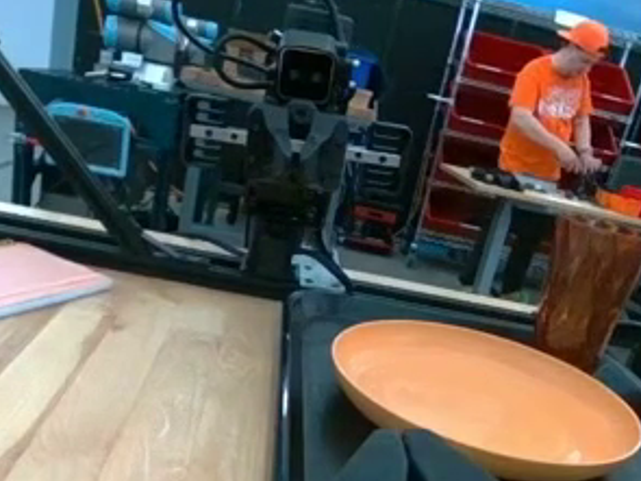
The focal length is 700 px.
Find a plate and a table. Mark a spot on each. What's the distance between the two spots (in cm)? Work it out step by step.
Plate: pixel (487, 395), depth ≈ 58.8 cm
Table: pixel (131, 442), depth ≈ 42.6 cm
Difference across the image ≈ 25.3 cm
Depth difference = 58.8 - 42.6 = 16.2 cm
Straight-line distance = √(difference across the image² + depth difference²) = √(25.3² + 16.2²) = 30.0 cm
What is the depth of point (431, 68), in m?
3.809
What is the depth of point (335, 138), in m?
0.558
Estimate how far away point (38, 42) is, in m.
3.835
